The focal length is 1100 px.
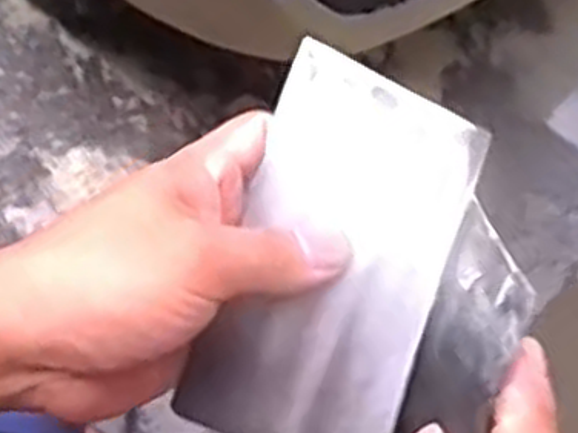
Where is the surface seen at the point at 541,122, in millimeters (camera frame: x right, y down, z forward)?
(338, -127, 1472)

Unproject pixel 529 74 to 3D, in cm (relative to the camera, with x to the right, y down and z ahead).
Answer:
(33.0, -19.5, 150.5)

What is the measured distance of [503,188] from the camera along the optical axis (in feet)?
4.741

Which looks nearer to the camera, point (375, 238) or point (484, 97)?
point (375, 238)

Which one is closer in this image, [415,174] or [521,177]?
[415,174]

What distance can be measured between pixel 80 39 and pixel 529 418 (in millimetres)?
1210

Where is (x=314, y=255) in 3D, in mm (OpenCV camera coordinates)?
(9, 13, 378)

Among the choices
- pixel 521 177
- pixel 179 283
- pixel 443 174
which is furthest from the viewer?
pixel 521 177

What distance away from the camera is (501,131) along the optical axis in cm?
146.2

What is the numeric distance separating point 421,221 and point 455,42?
1179 millimetres

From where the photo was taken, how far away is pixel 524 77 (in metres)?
1.503

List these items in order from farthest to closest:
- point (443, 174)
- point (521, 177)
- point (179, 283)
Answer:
point (521, 177) → point (443, 174) → point (179, 283)

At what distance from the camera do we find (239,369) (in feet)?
1.275

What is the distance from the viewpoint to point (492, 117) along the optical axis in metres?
1.468

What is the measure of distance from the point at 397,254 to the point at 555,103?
3.782 feet

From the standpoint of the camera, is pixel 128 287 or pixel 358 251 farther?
pixel 358 251

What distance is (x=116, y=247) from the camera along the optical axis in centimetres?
34.4

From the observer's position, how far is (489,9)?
5.052 ft

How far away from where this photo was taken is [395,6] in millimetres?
1022

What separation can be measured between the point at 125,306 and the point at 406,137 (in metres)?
0.118

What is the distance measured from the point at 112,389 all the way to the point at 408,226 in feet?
0.373

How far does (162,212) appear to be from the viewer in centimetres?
34.8
